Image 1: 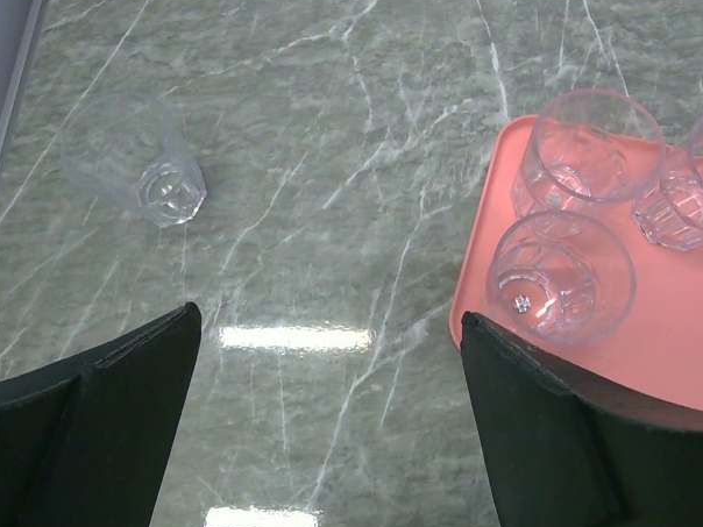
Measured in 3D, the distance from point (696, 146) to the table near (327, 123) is 0.309 m.
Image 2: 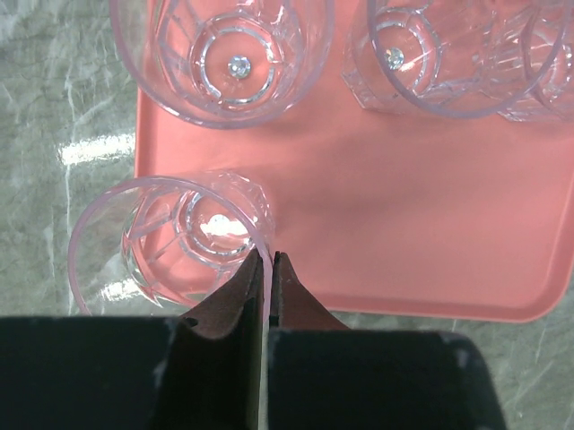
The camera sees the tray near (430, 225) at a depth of 0.247 m.
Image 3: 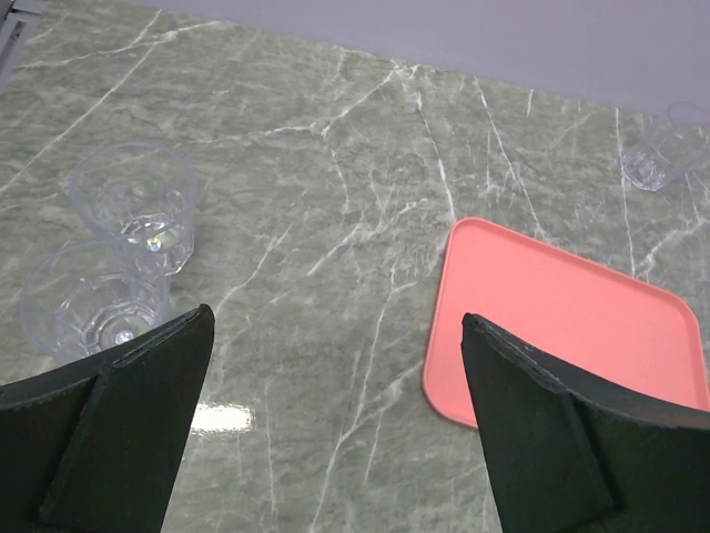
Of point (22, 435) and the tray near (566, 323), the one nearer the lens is point (22, 435).
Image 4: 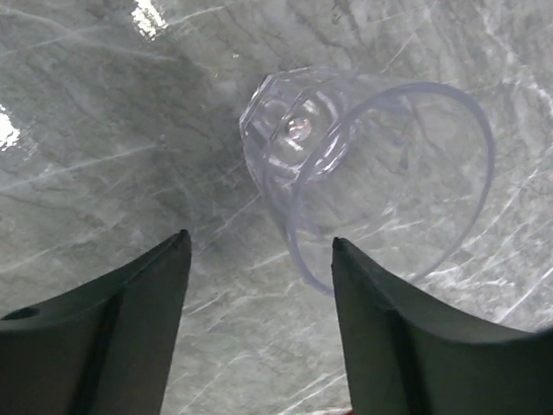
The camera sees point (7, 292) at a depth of 0.190 m.
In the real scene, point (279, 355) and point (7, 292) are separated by 0.173 m, point to point.
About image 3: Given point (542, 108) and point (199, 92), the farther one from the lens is point (542, 108).
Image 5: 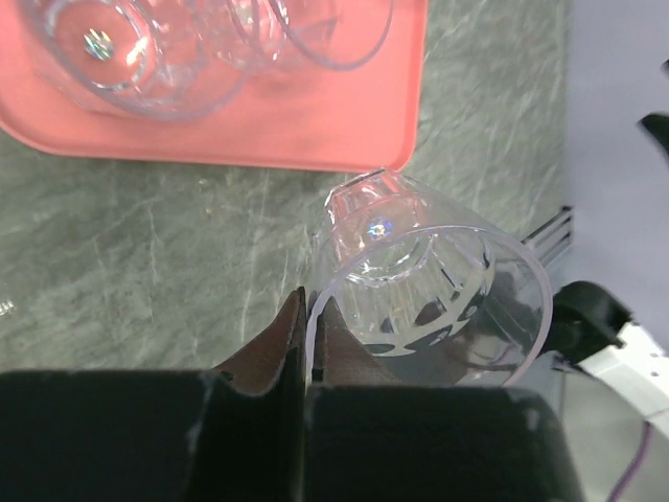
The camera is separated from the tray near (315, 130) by 0.309 m.
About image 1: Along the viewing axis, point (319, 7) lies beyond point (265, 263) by 0.074 m.
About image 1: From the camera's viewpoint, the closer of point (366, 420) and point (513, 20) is point (366, 420).
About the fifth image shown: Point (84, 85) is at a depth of 0.203 m.
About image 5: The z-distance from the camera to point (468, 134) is 0.455 m.
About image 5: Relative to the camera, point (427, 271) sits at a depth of 0.202 m.
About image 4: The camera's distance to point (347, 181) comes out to 0.241 m.
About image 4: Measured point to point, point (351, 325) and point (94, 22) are 0.151 m apart.
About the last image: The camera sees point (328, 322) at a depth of 0.111 m.
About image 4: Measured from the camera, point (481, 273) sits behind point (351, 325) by 0.229 m.
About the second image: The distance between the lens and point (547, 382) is 0.284 m.
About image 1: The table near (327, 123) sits 0.418 m from the camera.
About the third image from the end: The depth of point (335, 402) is 0.365 m.
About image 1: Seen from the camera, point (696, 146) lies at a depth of 0.371 m.
